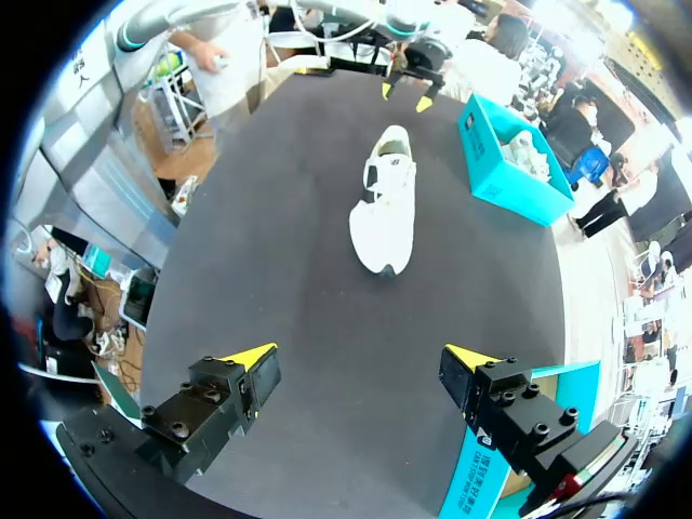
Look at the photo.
Estimate depth: the surface at (383,410). (in inches)
Answer:
It's roughly 12.5 in from the lens.
Is the gap between the camera and the surface at (280,254) smaller than 7 in? (yes/no)
Answer:
no
Is the surface at (473,360) nearer the camera than the surface at (478,324), or is it the reverse?
Answer:
It's the surface at (473,360).
Tell me how far into the scene the surface at (532,253) sits, measured from the camera. (in inches)
Answer:
18.7 in, roughly.
What's the depth to the surface at (503,227), in inches?
Answer:
I'd estimate 19.1 in.
How far away does the surface at (350,169) sit from the point where this was shot, in inches?
Answer:
About 18.6 in from the camera.
Not the pixel distance, the real one: how far is the surface at (383,410) from the surface at (503,227), in inches?
Answer:
Around 19.3 in, point to point.
